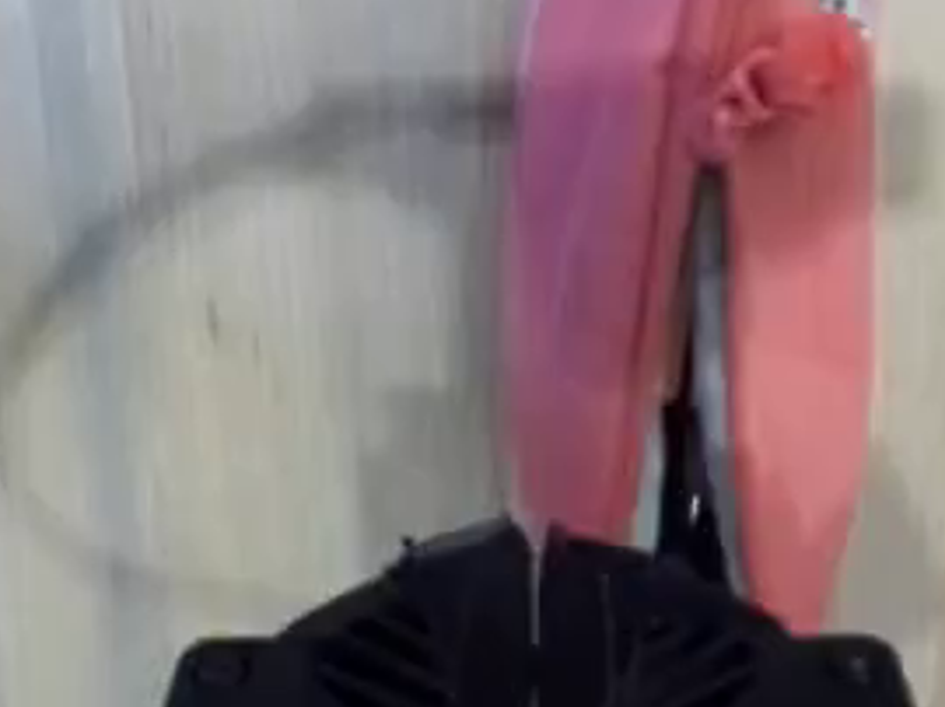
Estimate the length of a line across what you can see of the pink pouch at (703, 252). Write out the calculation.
Physical size ≈ 9.1 cm
Edge pixels: (505, 252), (873, 252)
Size in the image = 873 − 505 = 368 px
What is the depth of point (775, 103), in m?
0.245
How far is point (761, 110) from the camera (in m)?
0.246
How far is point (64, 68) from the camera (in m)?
0.329
